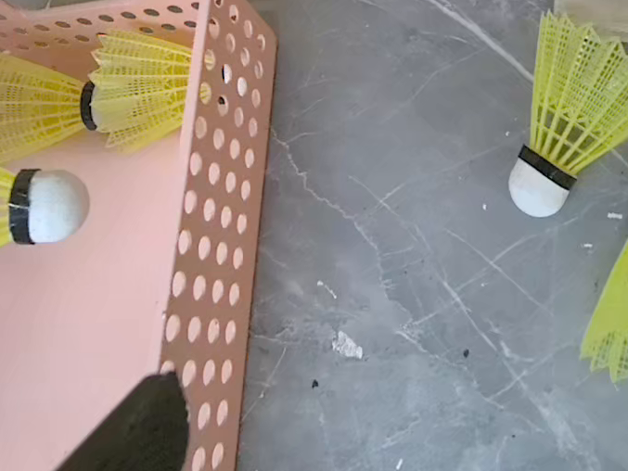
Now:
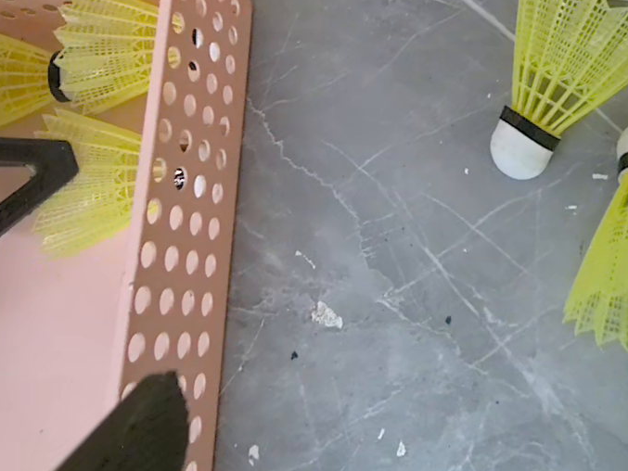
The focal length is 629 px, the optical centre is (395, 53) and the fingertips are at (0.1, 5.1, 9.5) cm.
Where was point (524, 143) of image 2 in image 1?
[541, 181]
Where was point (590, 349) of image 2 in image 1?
[604, 385]
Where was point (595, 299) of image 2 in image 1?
[610, 337]
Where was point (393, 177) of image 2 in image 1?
[413, 211]
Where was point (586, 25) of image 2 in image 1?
[603, 70]
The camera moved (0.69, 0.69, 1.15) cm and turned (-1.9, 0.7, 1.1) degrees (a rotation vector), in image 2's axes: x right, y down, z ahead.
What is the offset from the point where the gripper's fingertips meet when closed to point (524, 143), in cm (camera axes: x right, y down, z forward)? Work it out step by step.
Same point in image 1: (541, 181)
Lens distortion: small, but non-square pixels can throw off triangulation
Depth ≈ 26.1 cm
Right of the camera ≈ 5.4 cm
Down from the camera ≈ 3.5 cm
From the fingertips = (right, down, depth) - fingertips = (5.4, 3.5, 26.1) - (0.1, 5.1, 9.5) = (5.3, -1.6, 16.6) cm
Between the fingers? no
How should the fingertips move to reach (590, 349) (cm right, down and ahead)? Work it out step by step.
Same point in image 1: (604, 385)
Lens distortion: small
Corrected for the turn = (604, 385) rotated by (1.9, -0.7, -1.1) degrees = (598, 354)
Shift in x = 598 - 590 = 8 px, too small to triangulate
Depth ≈ 25.0 cm
Right of the camera ≈ 7.7 cm
Down from the camera ≈ 11.0 cm
From the fingertips = (right, down, depth) - fingertips = (7.7, 11.0, 25.0) - (0.1, 5.1, 9.5) = (7.6, 5.9, 15.5) cm
Between the fingers? no
